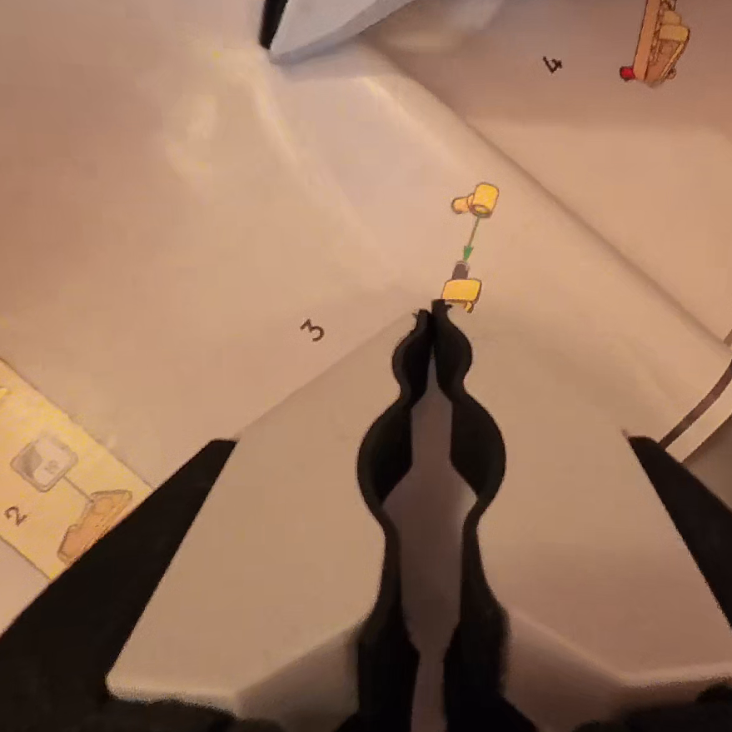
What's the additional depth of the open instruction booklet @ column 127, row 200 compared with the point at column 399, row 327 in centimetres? Roughly 3 cm
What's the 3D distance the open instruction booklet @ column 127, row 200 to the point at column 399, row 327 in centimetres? Roughly 7 cm
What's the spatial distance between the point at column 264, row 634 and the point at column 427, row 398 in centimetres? Roughly 8 cm
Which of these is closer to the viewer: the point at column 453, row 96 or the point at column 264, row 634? The point at column 264, row 634
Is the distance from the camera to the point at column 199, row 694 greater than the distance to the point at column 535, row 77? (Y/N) N
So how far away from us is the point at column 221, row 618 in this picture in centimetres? Roughly 7 cm
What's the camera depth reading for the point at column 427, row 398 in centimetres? Roughly 14 cm
